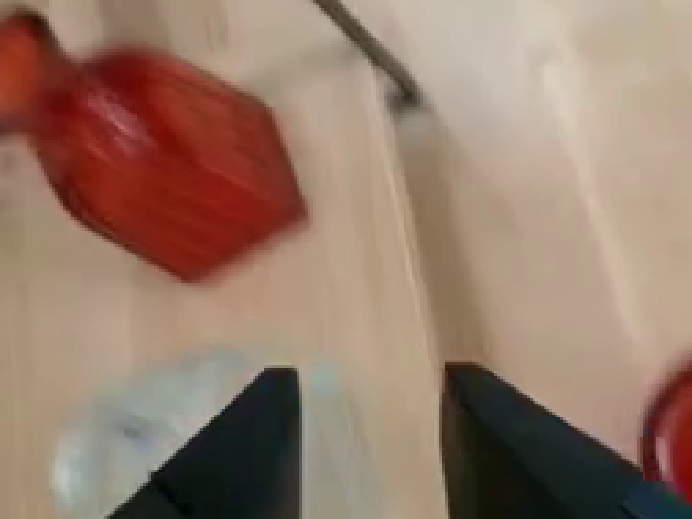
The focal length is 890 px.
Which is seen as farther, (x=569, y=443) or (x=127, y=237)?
(x=127, y=237)

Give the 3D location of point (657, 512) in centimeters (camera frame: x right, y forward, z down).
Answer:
(2.4, 7.0, 1.9)

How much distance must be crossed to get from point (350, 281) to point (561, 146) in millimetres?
91

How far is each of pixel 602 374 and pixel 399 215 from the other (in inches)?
3.26

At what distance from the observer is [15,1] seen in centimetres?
47.0

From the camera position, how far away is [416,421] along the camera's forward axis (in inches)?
10.61

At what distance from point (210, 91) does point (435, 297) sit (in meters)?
0.11

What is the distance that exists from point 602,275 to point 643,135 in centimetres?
4.9

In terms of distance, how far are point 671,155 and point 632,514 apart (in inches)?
9.83

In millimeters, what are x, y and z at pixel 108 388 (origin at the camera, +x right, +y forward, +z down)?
(-88, 324, 47)

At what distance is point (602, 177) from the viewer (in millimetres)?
307

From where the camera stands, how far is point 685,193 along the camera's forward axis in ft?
0.96

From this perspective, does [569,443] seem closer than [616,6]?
Yes

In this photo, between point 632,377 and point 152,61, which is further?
point 632,377

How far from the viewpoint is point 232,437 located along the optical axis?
83mm

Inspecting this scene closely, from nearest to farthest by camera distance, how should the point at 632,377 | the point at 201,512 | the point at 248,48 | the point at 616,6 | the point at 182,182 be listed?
the point at 201,512 → the point at 182,182 → the point at 632,377 → the point at 616,6 → the point at 248,48

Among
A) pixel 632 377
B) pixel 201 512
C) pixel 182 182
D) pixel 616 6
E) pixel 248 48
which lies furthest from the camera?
pixel 248 48

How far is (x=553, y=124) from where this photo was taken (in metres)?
0.32

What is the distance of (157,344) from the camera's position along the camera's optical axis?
0.32 m

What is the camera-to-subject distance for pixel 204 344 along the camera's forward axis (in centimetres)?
31.0

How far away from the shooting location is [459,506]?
0.309 feet

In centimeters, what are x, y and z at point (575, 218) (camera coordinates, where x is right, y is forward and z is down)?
(7.7, 30.8, -1.4)

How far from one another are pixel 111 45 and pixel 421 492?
27.5 centimetres
